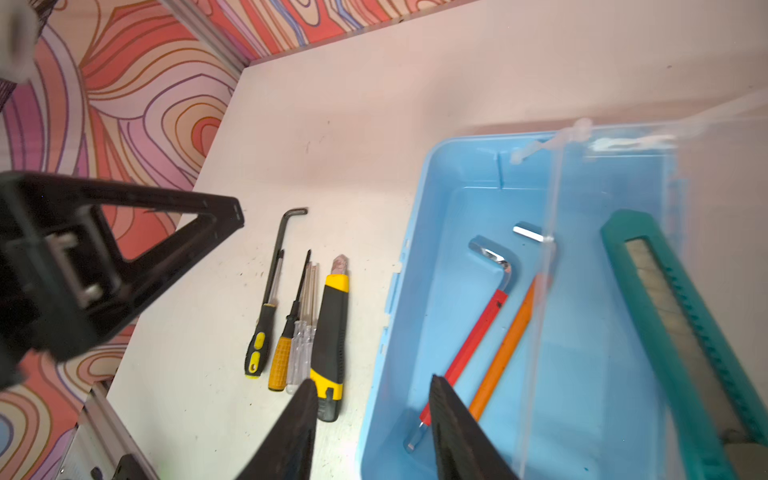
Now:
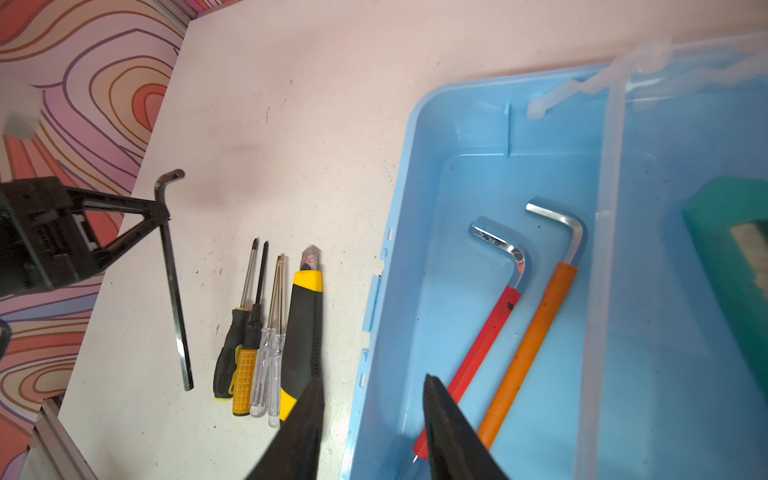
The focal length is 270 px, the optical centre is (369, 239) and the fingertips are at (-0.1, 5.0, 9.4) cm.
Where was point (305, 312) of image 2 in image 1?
[334, 308]
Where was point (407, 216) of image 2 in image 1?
[421, 231]
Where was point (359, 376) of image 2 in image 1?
[377, 360]
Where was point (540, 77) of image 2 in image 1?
[517, 137]
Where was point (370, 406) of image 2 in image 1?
[384, 385]
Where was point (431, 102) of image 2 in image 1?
[441, 149]
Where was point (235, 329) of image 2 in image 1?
[262, 321]
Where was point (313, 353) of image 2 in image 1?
[338, 341]
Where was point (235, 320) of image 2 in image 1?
[263, 314]
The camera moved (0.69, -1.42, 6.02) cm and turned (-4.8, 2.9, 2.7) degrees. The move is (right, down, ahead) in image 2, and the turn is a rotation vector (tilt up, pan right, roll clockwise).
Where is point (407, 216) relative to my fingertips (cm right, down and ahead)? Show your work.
In image 1: (421, 231)
Lens distortion: small
With the camera's turn undone = (421, 231) rotated by (4.8, -2.9, -2.7) degrees = (406, 206)
Parallax in y = 206 - 216 = -10 px
Pixels from centre = 206 - 239 = -33 px
Depth = (focal length × move down - pixels from centre × move ahead) / parallax = (270 × (-1.42) - (-33) × 6.02) / (-10) = (-383.4 - (-198.66)) / (-10) = -184.74 / (-10) = 18.5 cm
Right of the camera = (x - centre x) × depth / focal length = (407 - 369) × 18.5 / 270 = 2.6 cm
Down from the camera = (y - centre y) × depth / focal length = (216 - 239) × 18.5 / 270 = -1.6 cm
Offset = (right, down, depth) - fingertips = (2.6, -1.6, 18.5) - (-0.1, 5.0, 9.4) = (2.7, -6.6, 9.1) cm
Between the fingers? no
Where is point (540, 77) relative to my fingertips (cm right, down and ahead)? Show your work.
In image 1: (517, 137)
Lens distortion: small
With the camera's turn undone = (517, 137) rotated by (4.8, -2.9, -2.7) degrees = (499, 107)
Parallax in x = 499 - 540 = -41 px
Pixels from centre = 499 - 369 = 130 px
Depth = (focal length × move right - pixels from centre × move ahead) / parallax = (270 × 0.69 - 130 × 6.02) / (-41) = (186.3 - 782.6) / (-41) = -596.3 / (-41) = 14.5 cm
Right of the camera ≈ 9.2 cm
Down from the camera ≈ -8.1 cm
Offset = (right, down, depth) - fingertips = (9.2, -8.1, 14.5) - (-0.1, 5.0, 9.4) = (9.3, -13.1, 5.1) cm
Between the fingers? no
